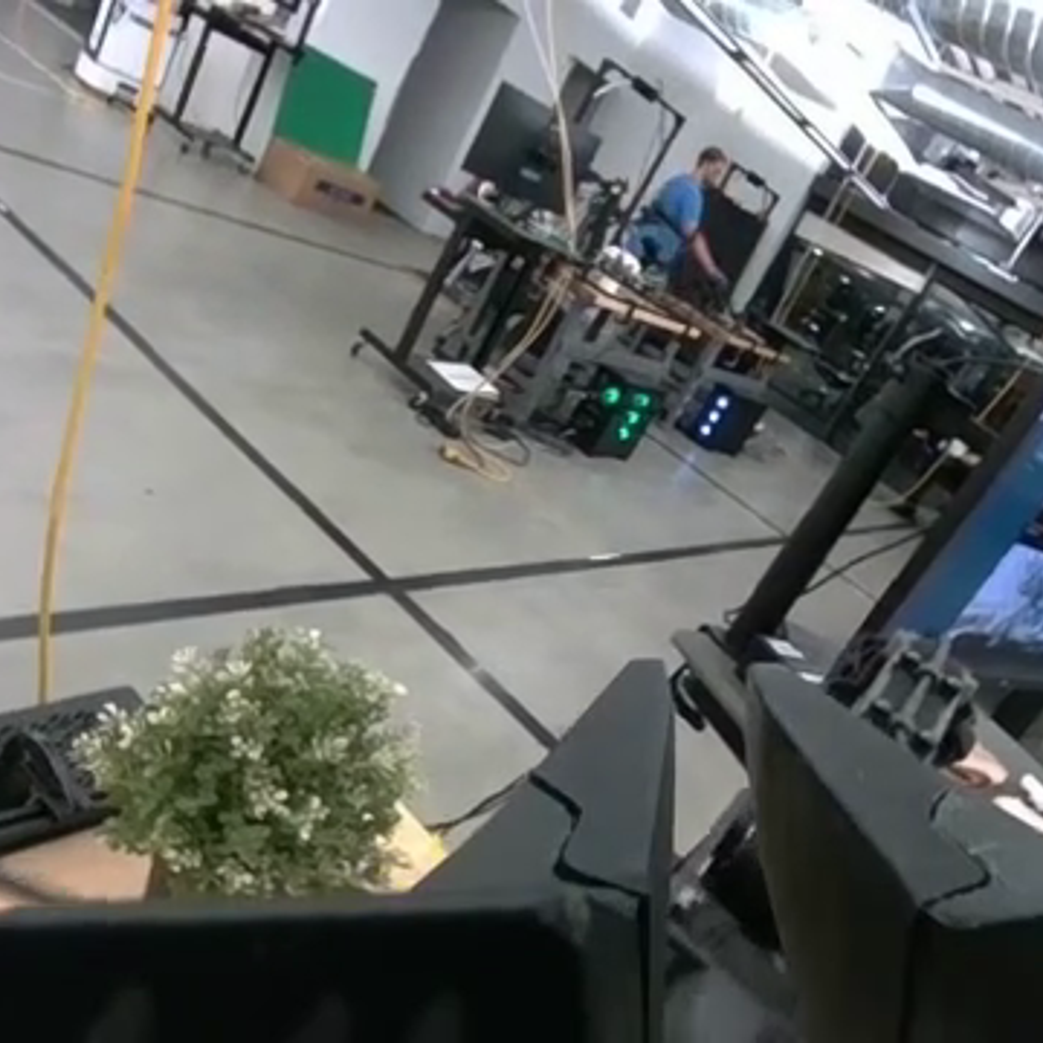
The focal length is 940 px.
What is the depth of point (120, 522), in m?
2.486
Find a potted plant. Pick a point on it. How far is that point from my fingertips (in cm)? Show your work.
Where the fingertips would meet: at (711, 694), depth ≈ 11.0 cm
Potted plant: at (253, 769), depth ≈ 49.9 cm
Forward = object depth − fingertip depth = 49.9 − 11.0 = 38.9 cm
Right of the fingertips ≈ -20.8 cm
Down from the fingertips ≈ 10.9 cm
Total distance = √(forward² + right² + down²) = √(38.9² + (-20.8)² + 10.9²) = 45.4 cm
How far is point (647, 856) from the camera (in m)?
0.063
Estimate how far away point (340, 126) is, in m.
6.227
